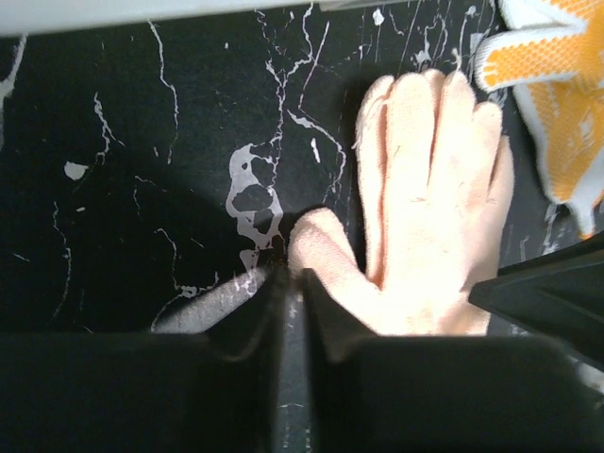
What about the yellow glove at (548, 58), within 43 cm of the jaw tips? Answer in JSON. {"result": true}
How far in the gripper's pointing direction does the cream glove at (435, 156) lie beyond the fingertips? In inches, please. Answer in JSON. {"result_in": 2.7}
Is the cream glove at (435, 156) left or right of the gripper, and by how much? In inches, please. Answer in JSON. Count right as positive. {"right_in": 2.8}
